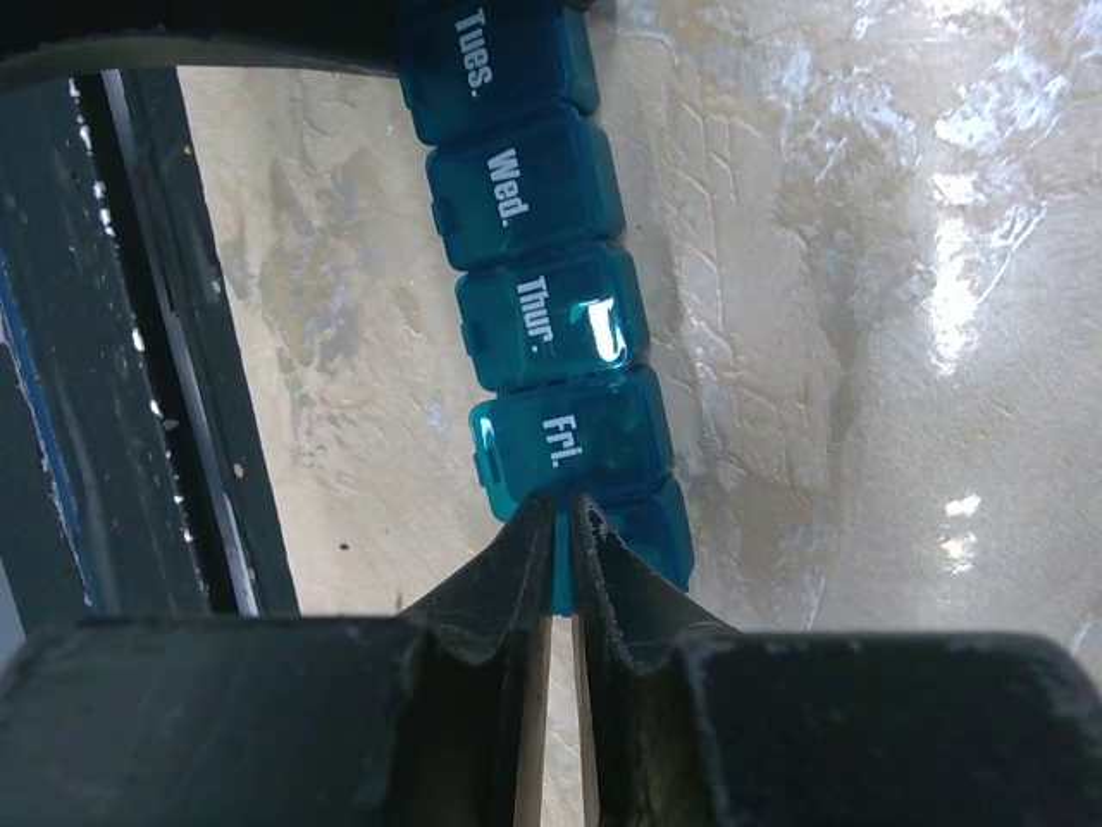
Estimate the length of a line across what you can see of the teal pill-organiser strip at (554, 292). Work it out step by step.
True size ≈ 4.0 cm
Endpoints: (461, 311), (633, 276)
Size in pixels = sqrt((633 - 461)^2 + (311 - 276)^2) = 176 px
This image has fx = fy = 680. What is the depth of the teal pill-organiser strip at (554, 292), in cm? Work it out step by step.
Distance from the camera = focal length * true size / size in pixels = 680 * 4.0 / 176 = 15.5 cm
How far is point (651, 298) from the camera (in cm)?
16.6
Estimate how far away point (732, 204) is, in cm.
15.4
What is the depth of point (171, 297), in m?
0.227
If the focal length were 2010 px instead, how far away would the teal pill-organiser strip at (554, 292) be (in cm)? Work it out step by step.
Distance from the camera = focal length * true size / size in pixels = 2010 * 4.0 / 176 = 45.7 cm
